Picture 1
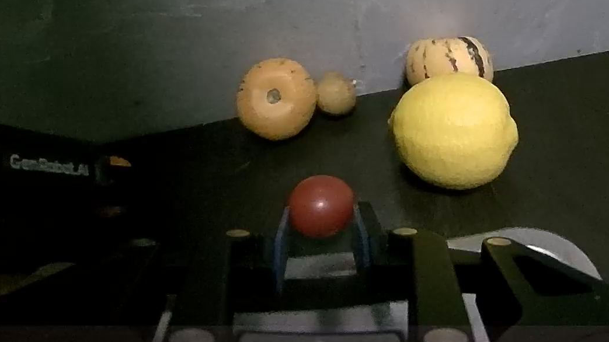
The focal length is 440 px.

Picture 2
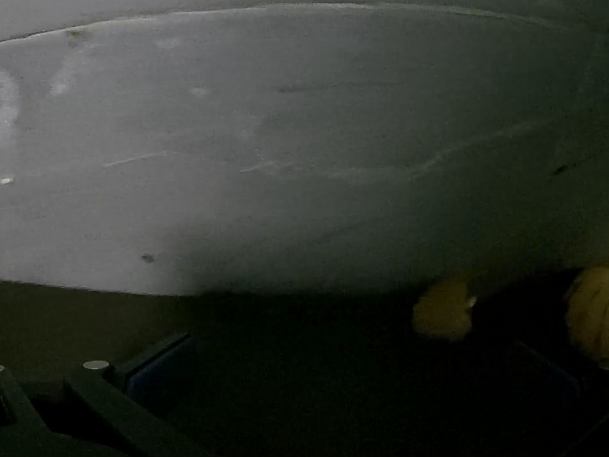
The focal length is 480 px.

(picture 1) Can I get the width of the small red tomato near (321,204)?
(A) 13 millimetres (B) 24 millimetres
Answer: (B) 24 millimetres
